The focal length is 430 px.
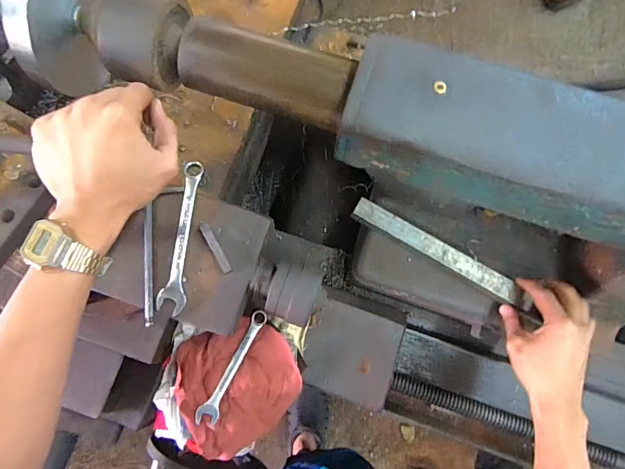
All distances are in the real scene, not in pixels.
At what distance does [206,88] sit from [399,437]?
1272mm

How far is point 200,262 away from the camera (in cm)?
45.4

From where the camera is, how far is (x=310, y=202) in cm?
75.2

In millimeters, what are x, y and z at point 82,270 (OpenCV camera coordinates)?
(-174, 28, 314)

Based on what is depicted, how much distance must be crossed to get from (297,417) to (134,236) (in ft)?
3.339

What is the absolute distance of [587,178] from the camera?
1.264 ft

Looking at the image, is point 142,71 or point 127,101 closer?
point 127,101

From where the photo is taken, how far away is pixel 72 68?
0.477m

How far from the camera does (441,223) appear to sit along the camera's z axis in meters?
0.569

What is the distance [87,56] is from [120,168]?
26.8cm

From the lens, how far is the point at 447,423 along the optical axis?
3.191 feet

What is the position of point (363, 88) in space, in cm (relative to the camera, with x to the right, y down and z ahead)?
(4.6, -13.3, 40.0)

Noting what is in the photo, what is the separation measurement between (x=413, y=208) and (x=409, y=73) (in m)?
0.217

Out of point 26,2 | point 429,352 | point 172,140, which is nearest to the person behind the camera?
point 172,140

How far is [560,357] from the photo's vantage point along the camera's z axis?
17.72 inches

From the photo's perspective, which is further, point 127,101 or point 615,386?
point 615,386

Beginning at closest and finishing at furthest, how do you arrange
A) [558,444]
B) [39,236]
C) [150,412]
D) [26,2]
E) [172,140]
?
[39,236] → [172,140] → [26,2] → [558,444] → [150,412]

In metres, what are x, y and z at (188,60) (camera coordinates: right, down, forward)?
(-0.127, -0.177, 0.436)

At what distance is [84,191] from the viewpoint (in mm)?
311

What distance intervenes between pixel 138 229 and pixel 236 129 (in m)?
0.211

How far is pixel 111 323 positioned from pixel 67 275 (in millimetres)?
216

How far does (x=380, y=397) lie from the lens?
0.578 meters

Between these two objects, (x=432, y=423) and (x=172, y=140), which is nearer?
(x=172, y=140)
